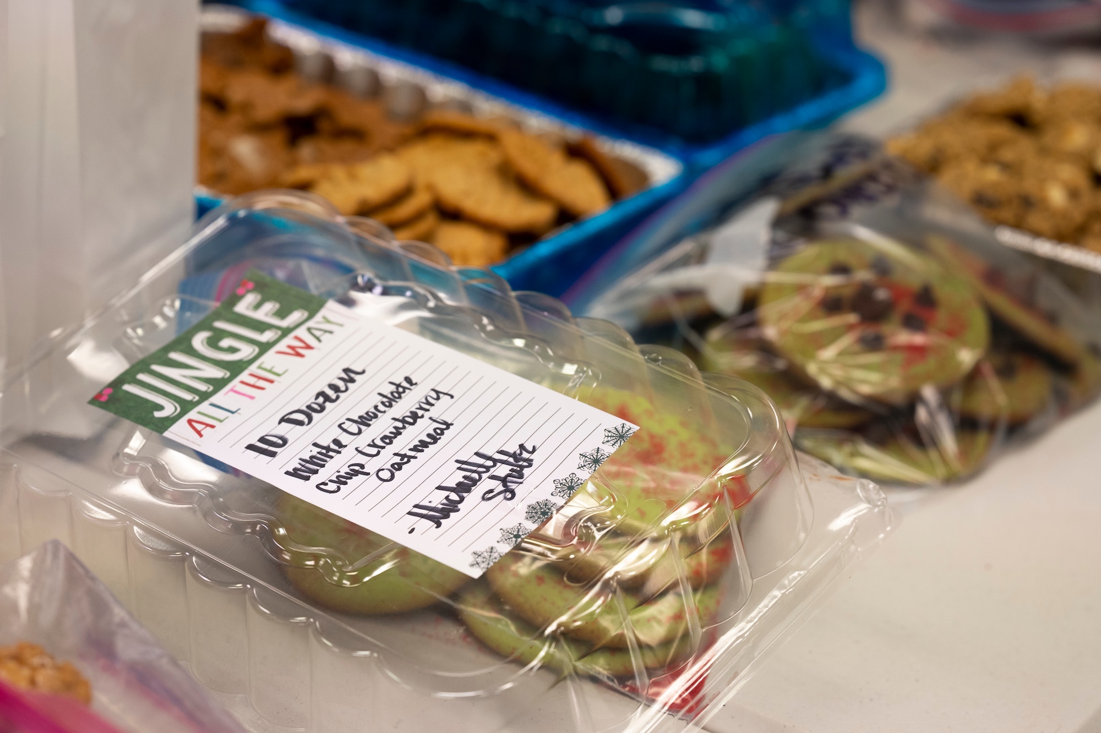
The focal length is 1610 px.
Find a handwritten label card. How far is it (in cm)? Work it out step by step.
Pixel: (371, 420)
Endpoints: (142, 359), (582, 482)
Span in pixels = √((582 - 142)² + (482 - 359)²) = 457 px
Actual span ≈ 11.2 cm
Distance from the camera = focal length · actual span / span in pixels = 1610 · 11.2 / 457 = 39.5 cm
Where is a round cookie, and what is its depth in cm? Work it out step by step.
Pixel: (872, 318)
Endpoints: (762, 296), (988, 342)
Span in pixels = √((988 - 762)² + (342 - 296)²) = 231 px
Actual span ≈ 7.5 cm
Distance from the camera = focal length · actual span / span in pixels = 1610 · 7.5 / 231 = 52.3 cm
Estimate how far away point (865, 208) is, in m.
0.563
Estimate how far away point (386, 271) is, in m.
0.456
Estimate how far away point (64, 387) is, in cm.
41.5
